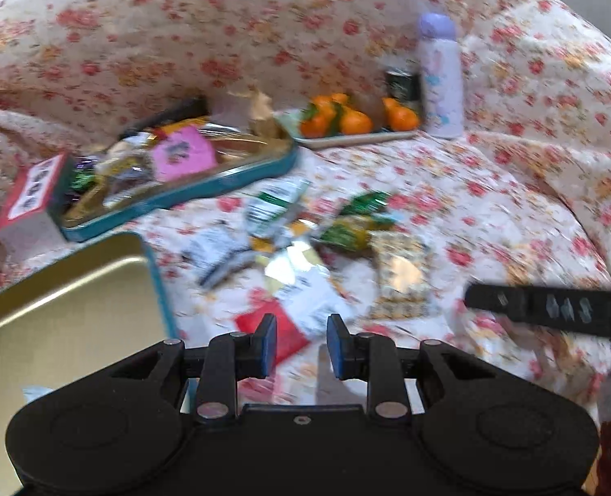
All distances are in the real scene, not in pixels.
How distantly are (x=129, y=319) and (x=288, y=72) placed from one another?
0.40m

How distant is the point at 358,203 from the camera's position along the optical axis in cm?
25.4

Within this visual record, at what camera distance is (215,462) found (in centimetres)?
4.4

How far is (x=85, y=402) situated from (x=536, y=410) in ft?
0.35

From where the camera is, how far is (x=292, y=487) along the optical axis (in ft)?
0.13

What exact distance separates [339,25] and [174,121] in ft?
0.93

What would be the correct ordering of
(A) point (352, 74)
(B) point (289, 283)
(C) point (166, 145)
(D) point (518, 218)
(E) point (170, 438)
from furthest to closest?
(A) point (352, 74)
(C) point (166, 145)
(D) point (518, 218)
(B) point (289, 283)
(E) point (170, 438)

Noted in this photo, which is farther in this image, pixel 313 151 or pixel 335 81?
pixel 335 81

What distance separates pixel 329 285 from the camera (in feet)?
0.67

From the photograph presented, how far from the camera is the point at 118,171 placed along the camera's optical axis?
27.5 centimetres

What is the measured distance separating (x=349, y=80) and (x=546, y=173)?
0.34 metres

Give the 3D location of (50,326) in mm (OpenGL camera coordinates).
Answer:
(-240, -73, -203)

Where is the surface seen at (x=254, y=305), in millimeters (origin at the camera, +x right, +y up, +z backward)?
(-38, -43, -222)

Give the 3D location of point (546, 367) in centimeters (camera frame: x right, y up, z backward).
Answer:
(18.2, -9.0, -16.1)

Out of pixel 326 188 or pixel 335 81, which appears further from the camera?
pixel 335 81

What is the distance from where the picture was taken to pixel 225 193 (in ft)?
1.03

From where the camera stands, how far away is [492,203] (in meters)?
0.28

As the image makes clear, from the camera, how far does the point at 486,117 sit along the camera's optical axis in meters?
0.38

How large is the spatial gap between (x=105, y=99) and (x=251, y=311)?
407mm

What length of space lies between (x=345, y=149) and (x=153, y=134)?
0.26 meters

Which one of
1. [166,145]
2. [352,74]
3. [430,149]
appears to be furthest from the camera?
[352,74]

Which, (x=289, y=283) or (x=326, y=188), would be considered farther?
(x=326, y=188)

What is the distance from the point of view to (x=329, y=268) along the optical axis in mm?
242
